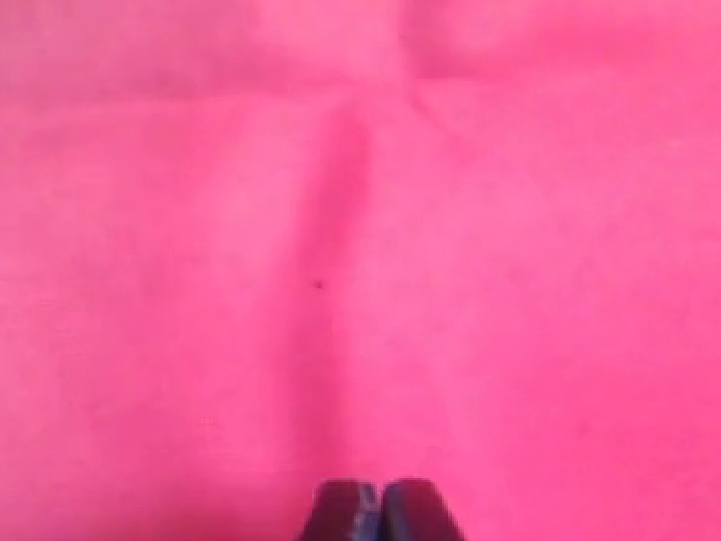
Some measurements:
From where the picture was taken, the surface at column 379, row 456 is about 14.1 cm away.
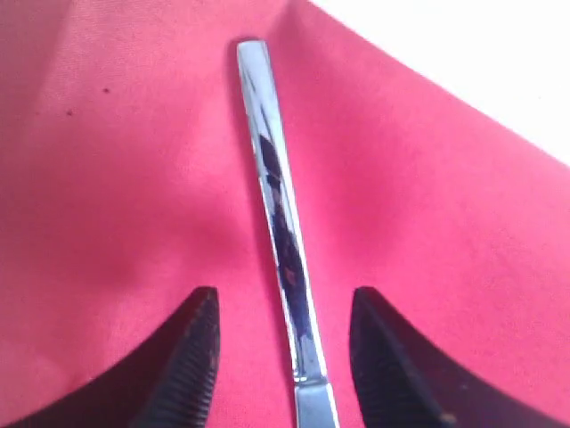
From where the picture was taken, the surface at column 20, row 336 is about 13.7 cm away.
